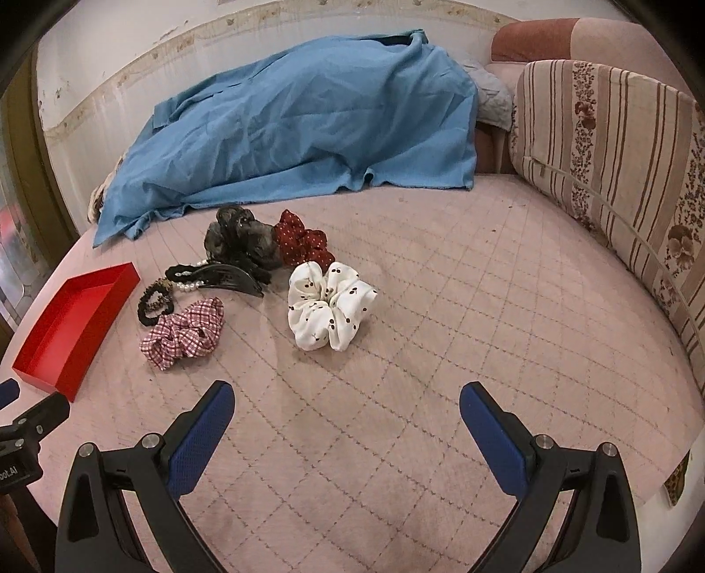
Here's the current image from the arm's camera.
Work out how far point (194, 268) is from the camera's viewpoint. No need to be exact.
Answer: around 29 cm
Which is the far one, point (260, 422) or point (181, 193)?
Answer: point (181, 193)
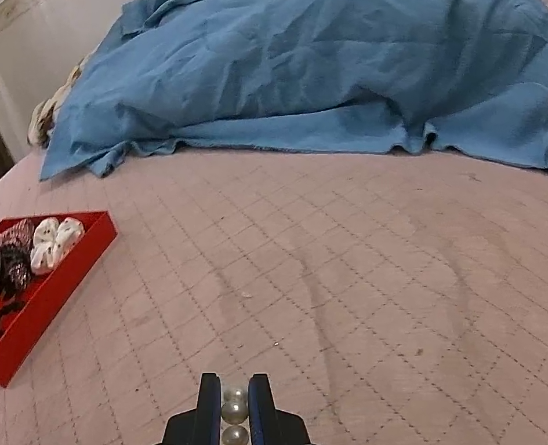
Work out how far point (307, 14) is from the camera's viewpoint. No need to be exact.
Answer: around 49 cm
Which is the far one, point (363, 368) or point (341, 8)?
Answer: point (341, 8)
